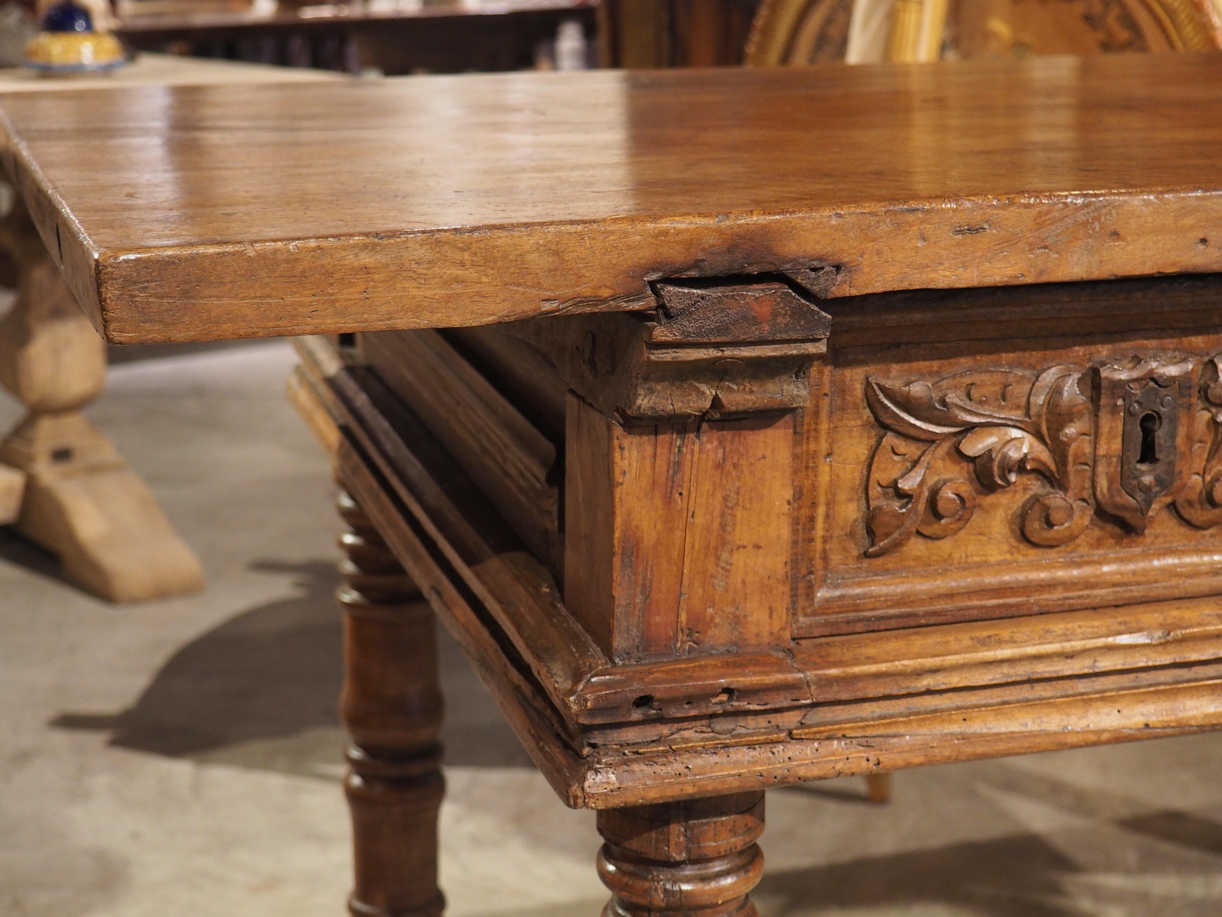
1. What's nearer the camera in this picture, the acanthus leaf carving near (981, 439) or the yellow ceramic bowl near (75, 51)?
The acanthus leaf carving.
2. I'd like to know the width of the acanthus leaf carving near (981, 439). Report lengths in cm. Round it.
About 13cm.
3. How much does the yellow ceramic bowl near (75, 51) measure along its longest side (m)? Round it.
About 0.15m.
